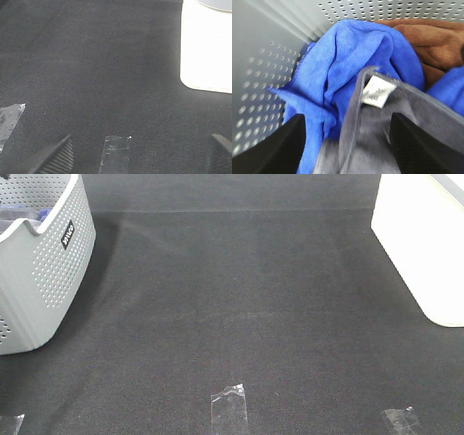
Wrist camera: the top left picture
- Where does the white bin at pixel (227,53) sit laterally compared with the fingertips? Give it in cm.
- Right: 15.0 centimeters.
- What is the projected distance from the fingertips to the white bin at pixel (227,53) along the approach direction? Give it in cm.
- About 25.8 centimeters.
